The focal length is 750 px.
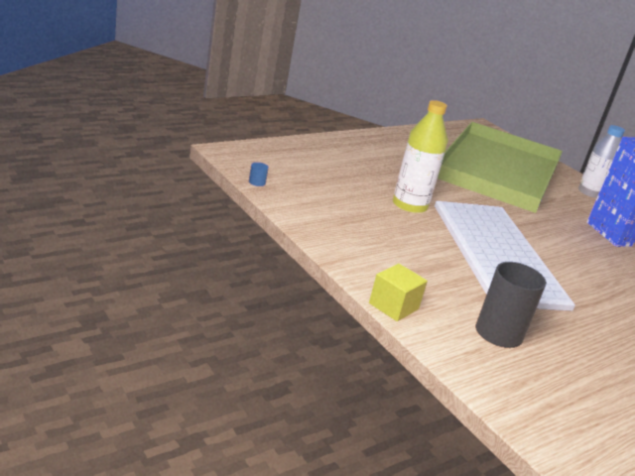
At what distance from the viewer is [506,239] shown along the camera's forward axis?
1254 millimetres

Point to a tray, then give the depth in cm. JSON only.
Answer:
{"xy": [500, 166], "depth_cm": 157.3}

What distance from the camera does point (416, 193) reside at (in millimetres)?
1296

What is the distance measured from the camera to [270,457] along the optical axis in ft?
6.573

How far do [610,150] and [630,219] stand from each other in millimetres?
214

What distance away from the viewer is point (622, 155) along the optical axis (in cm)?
132.8

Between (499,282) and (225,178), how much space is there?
1.760 ft

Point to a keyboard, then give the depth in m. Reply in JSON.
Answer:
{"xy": [496, 244], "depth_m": 1.232}

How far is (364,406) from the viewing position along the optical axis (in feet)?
7.372

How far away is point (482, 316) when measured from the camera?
3.343ft

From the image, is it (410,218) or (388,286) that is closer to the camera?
(388,286)

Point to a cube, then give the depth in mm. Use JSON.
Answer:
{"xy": [397, 292], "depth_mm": 1001}

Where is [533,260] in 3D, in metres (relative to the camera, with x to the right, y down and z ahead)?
(0.349, 0.036, 1.208)

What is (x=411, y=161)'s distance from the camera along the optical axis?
1.276 m

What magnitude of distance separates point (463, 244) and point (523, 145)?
0.554 meters

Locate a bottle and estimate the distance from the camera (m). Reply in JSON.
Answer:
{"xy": [600, 162], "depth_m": 1.493}

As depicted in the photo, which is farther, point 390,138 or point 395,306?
point 390,138

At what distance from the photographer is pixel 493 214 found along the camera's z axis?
1328mm

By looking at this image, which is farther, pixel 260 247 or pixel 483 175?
pixel 260 247

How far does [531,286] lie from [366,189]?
0.422 metres

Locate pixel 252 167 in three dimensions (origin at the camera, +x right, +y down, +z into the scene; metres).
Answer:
(-0.111, -0.121, 1.278)
